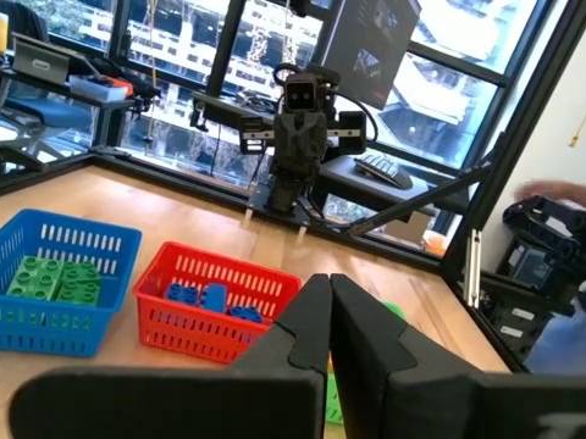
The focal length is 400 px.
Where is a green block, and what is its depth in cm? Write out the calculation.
Pixel: (36, 282)
Edge pixels: (15, 275), (61, 281)
Size in pixels = √((61 − 15)² + (281 − 275)²) = 46 px
Physical size ≈ 4.0 cm
Depth = focal length × physical size / size in pixels = 400 × 4.0 / 46 = 34.8 cm
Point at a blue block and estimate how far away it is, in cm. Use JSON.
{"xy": [214, 293], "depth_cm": 39.9}
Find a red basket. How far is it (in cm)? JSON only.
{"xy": [195, 331], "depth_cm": 34.2}
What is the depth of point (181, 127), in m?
3.31
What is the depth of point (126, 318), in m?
0.38
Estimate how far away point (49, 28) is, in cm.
319.7
